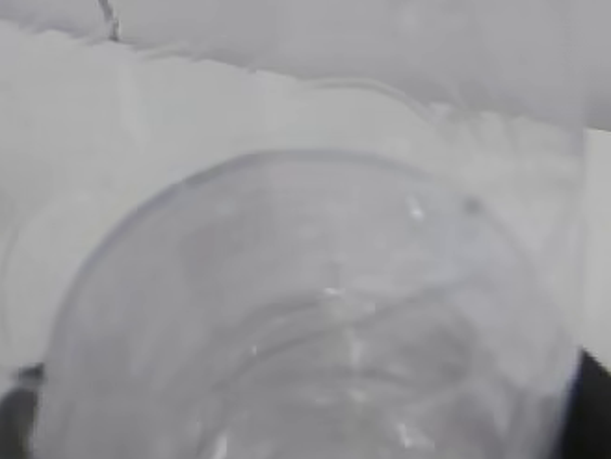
Input: Between the spot at column 606, row 314 and the spot at column 567, row 116, which is at greater depth? Return JSON.
Output: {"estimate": "spot at column 567, row 116"}
Input: Does the spot at column 582, row 288 appear closer to the camera than the spot at column 608, row 64 in this picture? Return JSON.
Output: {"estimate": true}
Input: Give an estimate of the distance between the spot at column 582, row 288 and the spot at column 608, row 64. In centimetres, please. Return JSON.
Output: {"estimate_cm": 10.9}
Input: Let me check the distance from the spot at column 606, row 314 to the spot at column 567, row 116. In centimetres, please. Return JSON.
Output: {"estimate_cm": 12.1}
